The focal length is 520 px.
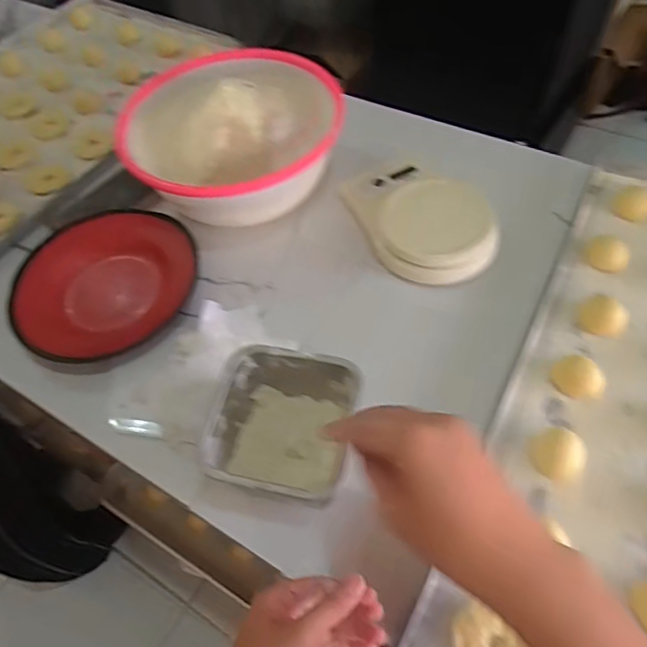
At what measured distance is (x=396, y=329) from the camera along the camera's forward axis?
55.9 cm

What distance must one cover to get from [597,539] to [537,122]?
1.248 m

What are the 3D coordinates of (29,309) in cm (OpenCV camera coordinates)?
(-32.1, -1.5, 57.3)

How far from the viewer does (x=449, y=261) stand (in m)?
0.568

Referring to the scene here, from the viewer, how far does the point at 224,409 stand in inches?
17.00

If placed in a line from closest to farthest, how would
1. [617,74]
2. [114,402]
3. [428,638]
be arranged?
[428,638] < [114,402] < [617,74]

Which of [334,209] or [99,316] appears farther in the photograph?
[334,209]

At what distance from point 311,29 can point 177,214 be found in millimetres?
1232

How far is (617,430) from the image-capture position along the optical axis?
47.5cm

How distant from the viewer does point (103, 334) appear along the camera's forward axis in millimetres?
567

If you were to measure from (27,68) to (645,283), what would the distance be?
3.105 feet

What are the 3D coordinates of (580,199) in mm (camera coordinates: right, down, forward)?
(303, -146, 617)

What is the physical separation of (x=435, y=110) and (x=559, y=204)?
39.99 inches

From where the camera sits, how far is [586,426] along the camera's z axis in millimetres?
481

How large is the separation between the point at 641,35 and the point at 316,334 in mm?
1932

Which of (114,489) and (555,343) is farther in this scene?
(114,489)

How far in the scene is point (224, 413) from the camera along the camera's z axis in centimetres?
43.1

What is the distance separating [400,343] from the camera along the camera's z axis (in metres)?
0.549

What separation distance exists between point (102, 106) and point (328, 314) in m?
0.554

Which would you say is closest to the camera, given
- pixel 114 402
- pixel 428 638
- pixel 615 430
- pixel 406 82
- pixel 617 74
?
pixel 428 638

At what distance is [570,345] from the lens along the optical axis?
1.756ft

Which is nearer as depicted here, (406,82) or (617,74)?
(406,82)

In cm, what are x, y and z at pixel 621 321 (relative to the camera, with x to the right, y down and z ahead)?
(29.8, -0.2, 52.4)
